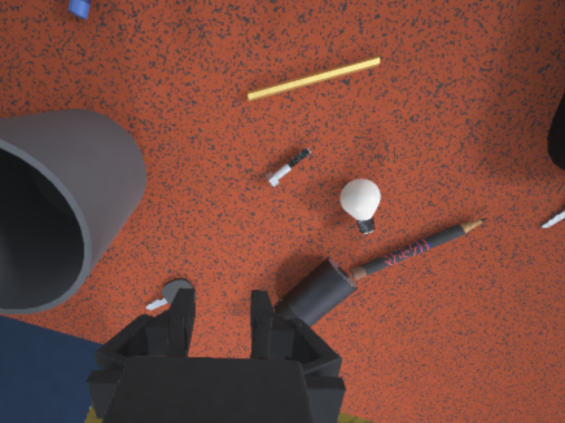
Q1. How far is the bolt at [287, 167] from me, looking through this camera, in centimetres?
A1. 21.9 centimeters

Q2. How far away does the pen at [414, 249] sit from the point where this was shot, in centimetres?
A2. 26.4 centimeters

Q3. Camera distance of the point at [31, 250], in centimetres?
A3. 15.3 centimeters

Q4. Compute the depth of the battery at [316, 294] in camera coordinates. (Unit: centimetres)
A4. 23.7 centimeters

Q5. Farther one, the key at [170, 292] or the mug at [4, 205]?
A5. The key

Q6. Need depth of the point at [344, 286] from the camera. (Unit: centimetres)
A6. 23.5 centimeters

